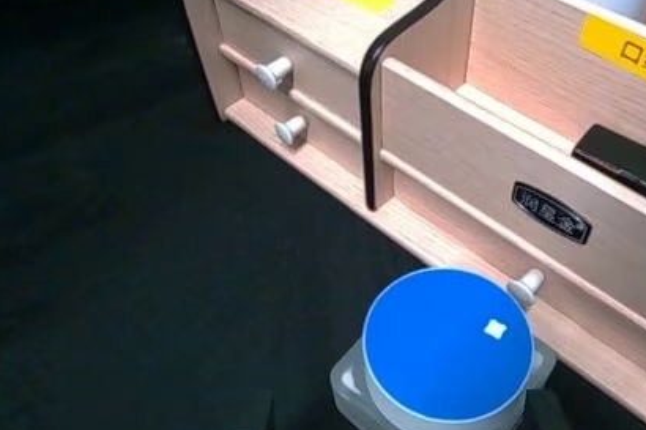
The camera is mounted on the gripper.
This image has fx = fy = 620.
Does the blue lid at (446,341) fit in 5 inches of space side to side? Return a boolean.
True
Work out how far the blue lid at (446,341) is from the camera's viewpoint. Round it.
8 inches.
